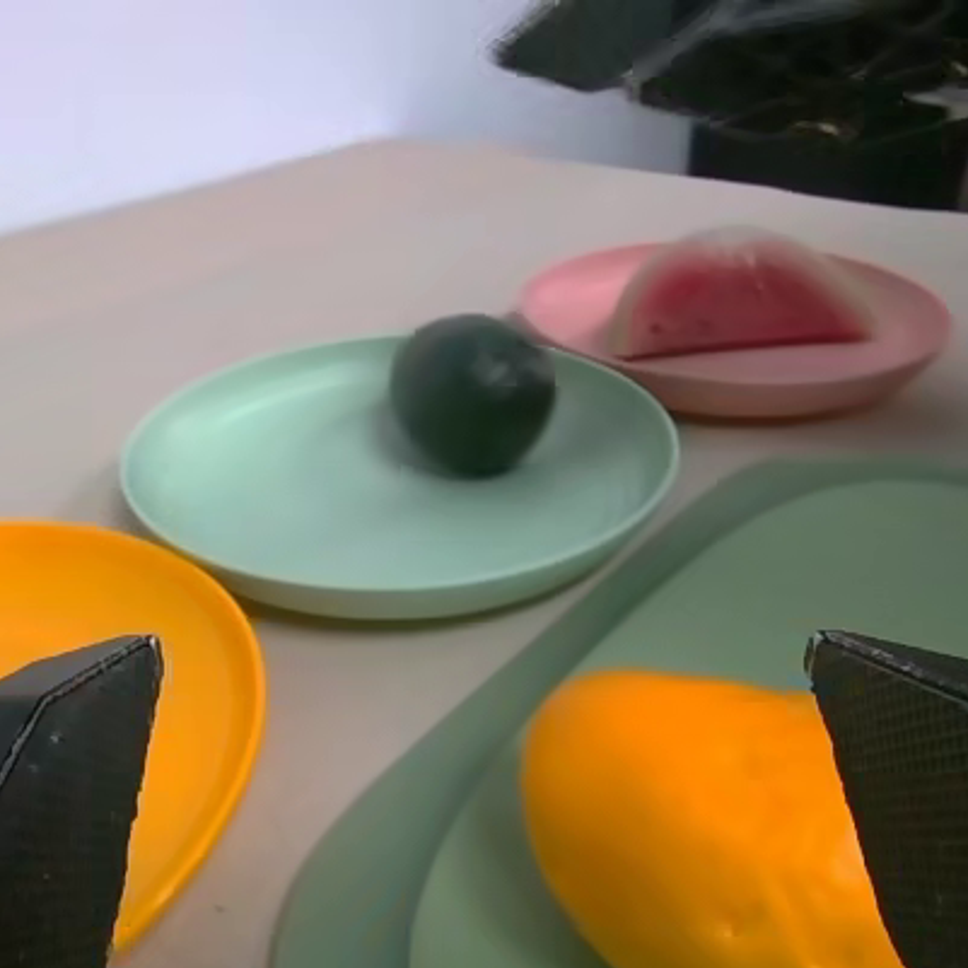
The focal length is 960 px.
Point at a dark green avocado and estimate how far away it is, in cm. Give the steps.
Position in the image: (474, 394)
Opposite edges: (389, 397), (556, 397)
Span in the image = 556 - 389 = 167 px
True span ≈ 5.9 cm
Depth = focal length · true span / span in the image = 960 · 5.9 / 167 = 33.9 cm
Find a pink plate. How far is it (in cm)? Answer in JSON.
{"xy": [884, 339], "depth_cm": 40.2}
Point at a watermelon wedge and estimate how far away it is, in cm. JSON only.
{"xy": [744, 295], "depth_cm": 38.5}
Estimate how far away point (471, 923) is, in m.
0.176
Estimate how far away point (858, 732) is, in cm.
9.3
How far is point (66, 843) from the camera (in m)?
0.075
